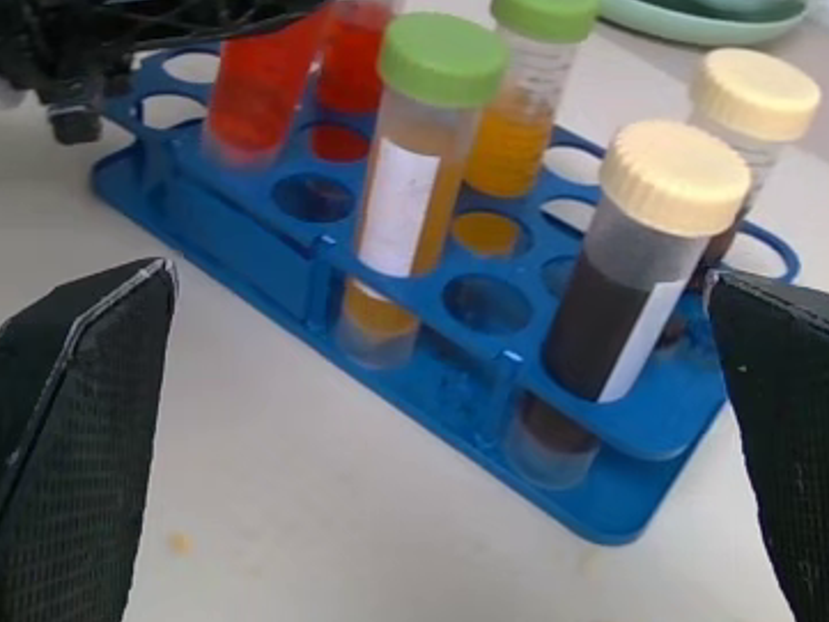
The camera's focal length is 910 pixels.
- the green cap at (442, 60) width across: 0.033 m.
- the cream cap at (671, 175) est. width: 0.034 m.
